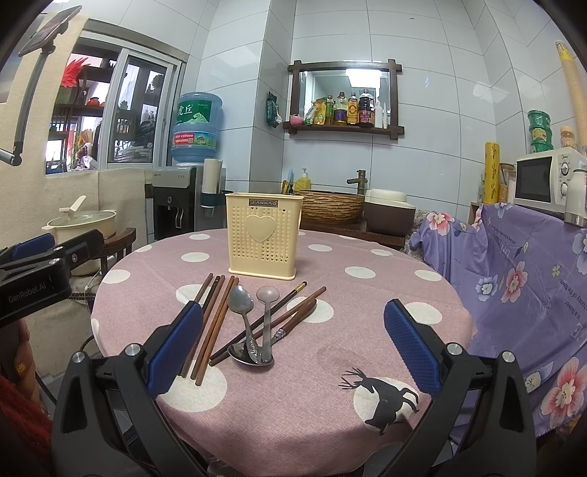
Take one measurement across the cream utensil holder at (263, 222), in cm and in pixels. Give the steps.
Physical size ~ 13.1 cm
Edges: (228, 233), (297, 238)
Size in pixels = sqrt((297 - 228)**2 + (238 - 233)**2) = 69 px
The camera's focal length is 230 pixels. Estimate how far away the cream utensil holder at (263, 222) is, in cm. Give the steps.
Distance = focal length * physical size / size in pixels = 230 * 13.1 / 69 = 43.7 cm
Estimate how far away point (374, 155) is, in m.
1.259
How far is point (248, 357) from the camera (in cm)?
20.7
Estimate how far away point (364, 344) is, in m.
0.243
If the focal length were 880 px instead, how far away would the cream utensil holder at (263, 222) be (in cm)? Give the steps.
Distance = focal length * physical size / size in pixels = 880 * 13.1 / 69 = 167.1 cm
